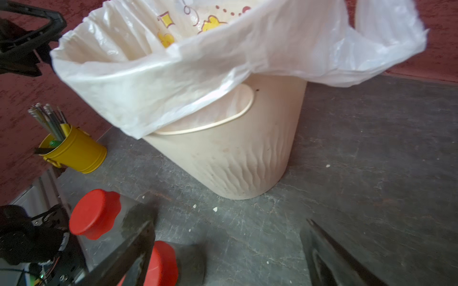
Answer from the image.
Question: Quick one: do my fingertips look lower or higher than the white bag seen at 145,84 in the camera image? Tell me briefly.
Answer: The fingertips are lower in the camera image.

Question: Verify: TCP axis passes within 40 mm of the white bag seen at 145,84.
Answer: no

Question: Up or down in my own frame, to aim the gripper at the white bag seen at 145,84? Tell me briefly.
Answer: Go up.

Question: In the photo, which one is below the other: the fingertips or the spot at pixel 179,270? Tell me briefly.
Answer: In the photo, the spot at pixel 179,270 is below the fingertips.

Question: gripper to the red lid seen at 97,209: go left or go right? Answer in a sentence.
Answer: To center on the red lid seen at 97,209, the arm must translate left.

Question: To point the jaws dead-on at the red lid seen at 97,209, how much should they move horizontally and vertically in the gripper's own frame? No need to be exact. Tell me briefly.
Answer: You'd move 200 mm left and 112 mm down.

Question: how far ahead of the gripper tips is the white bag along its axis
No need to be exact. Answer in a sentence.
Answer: To be level with the white bag, the gripper must still advance 32 mm.

